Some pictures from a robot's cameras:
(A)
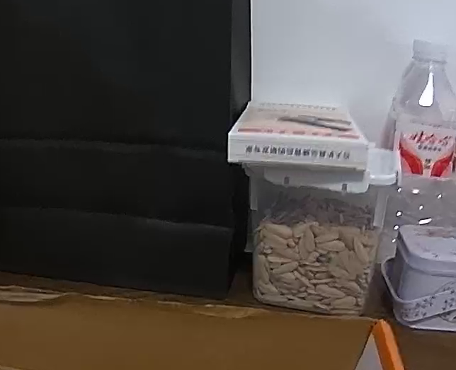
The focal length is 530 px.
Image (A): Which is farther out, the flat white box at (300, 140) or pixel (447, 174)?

pixel (447, 174)

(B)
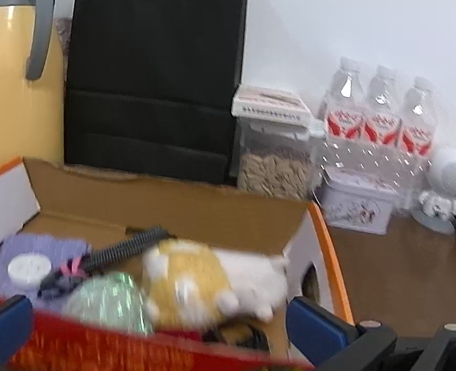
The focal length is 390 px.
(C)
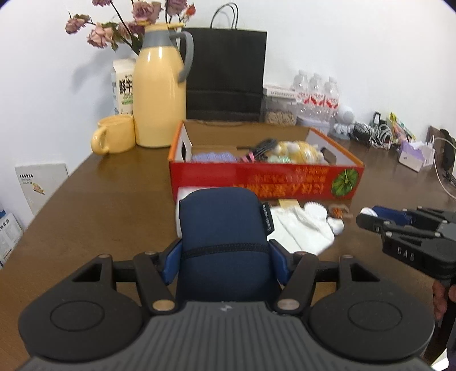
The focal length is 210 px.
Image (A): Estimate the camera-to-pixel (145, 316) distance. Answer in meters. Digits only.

0.284

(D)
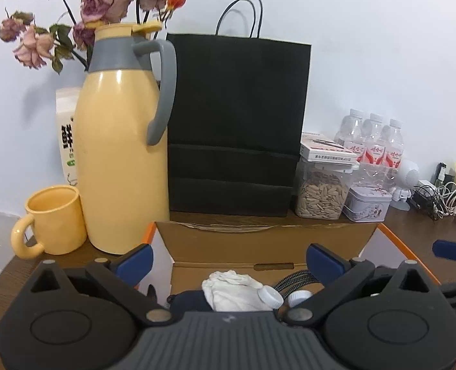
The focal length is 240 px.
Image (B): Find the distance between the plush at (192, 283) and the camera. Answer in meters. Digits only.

0.232

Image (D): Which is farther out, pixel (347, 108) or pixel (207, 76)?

pixel (347, 108)

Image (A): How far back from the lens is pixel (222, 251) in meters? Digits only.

0.429

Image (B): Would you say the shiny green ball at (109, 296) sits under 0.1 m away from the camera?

No.

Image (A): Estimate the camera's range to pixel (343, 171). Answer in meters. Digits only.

0.370

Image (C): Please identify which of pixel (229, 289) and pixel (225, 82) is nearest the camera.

pixel (229, 289)

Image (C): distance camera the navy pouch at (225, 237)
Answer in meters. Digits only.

0.127

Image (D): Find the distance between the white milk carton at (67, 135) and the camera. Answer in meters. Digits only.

0.330

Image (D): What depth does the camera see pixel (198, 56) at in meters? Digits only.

0.367

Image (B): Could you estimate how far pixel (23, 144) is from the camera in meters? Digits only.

0.429

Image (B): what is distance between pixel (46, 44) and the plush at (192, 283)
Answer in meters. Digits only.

0.318

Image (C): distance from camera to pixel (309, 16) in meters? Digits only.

0.534

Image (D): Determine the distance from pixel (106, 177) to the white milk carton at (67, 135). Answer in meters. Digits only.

0.147

